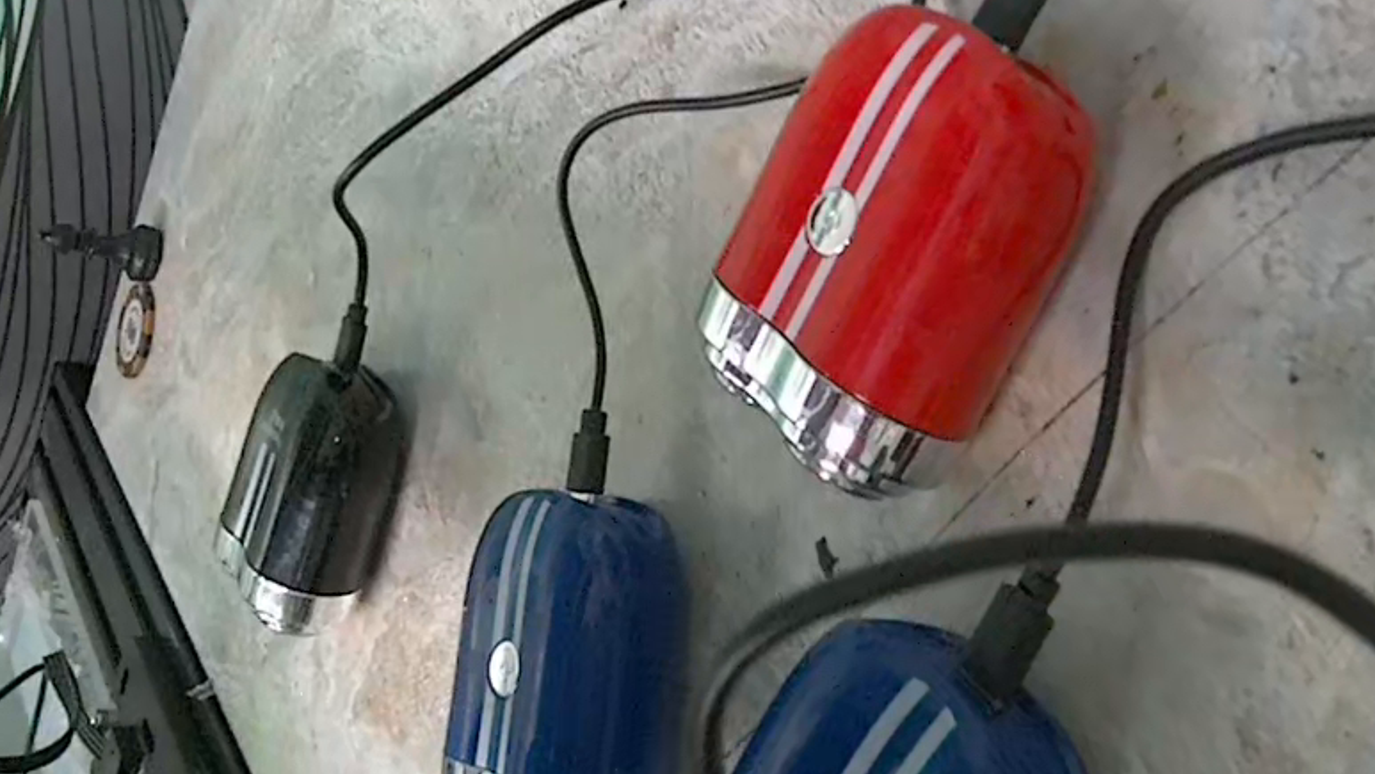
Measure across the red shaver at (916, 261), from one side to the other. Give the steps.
Actual span ≈ 4.9 cm
Edge pixels: (759, 177), (1030, 323)
Span in the image = sqrt((1030 - 759)^2 + (323 - 177)^2) = 308 px
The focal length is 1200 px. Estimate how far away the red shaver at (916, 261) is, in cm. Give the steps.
Depth = focal length * actual span / span in the image = 1200 * 4.9 / 308 = 19.1 cm
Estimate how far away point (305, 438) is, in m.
0.339
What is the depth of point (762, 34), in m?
0.252
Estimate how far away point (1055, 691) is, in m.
0.183
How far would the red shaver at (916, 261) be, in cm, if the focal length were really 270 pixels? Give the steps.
Depth = focal length * actual span / span in the image = 270 * 4.9 / 308 = 4.3 cm
